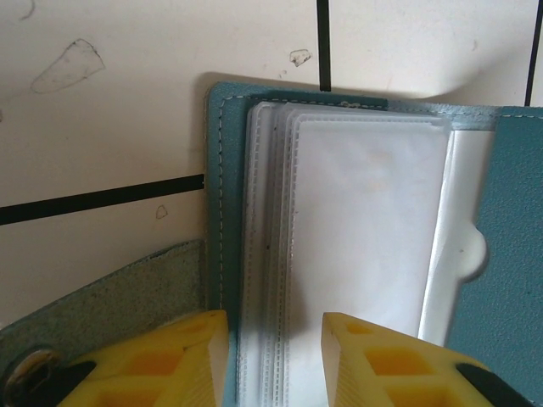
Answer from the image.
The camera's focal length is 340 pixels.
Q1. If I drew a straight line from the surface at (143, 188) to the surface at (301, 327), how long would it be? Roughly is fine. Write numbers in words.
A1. Six centimetres.

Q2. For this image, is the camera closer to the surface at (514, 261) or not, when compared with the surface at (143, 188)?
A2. No.

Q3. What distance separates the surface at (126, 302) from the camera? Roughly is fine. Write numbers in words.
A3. Nine centimetres.

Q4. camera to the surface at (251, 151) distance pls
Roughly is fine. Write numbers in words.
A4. Nine centimetres.

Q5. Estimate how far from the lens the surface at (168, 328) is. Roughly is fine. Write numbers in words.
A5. Eight centimetres.

